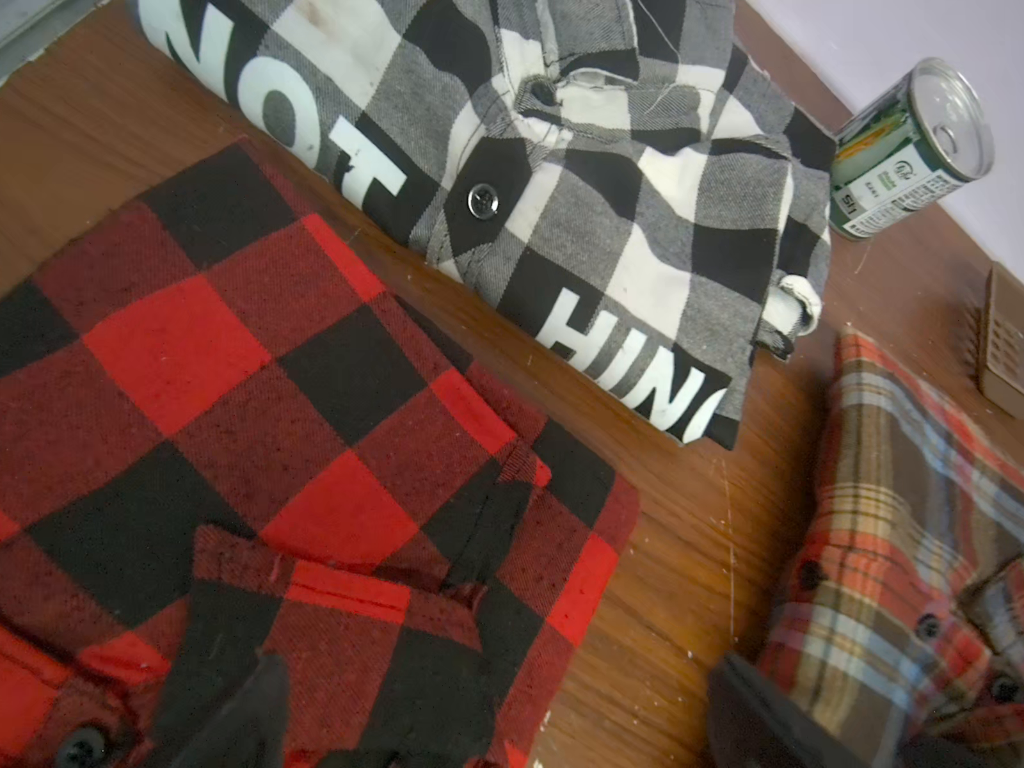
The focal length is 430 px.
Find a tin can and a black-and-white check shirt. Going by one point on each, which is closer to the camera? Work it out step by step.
Tin can: pixel (918, 142), depth ≈ 23.6 cm
Black-and-white check shirt: pixel (572, 145), depth ≈ 18.3 cm
Depths: 18.3 < 23.6
Closer: black-and-white check shirt
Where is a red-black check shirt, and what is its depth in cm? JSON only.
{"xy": [205, 465], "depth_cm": 12.8}
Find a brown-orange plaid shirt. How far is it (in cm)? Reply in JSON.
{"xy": [939, 622], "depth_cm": 20.8}
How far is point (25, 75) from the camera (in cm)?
15.5
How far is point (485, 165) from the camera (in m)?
0.165
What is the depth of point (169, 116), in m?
0.169
